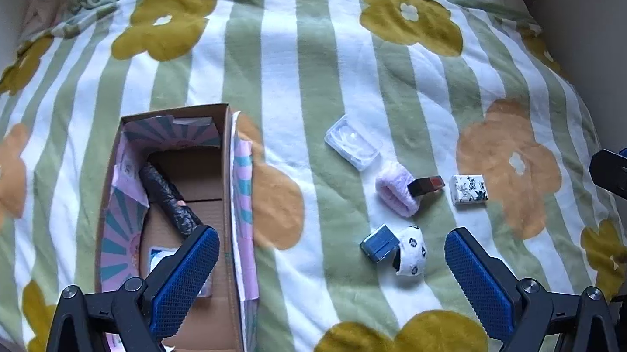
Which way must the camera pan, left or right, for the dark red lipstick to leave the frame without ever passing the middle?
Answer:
Left.
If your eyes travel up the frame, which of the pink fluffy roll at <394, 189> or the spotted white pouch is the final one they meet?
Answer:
The pink fluffy roll.
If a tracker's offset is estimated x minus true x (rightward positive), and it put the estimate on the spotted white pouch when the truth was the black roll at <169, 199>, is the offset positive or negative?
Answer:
Positive.
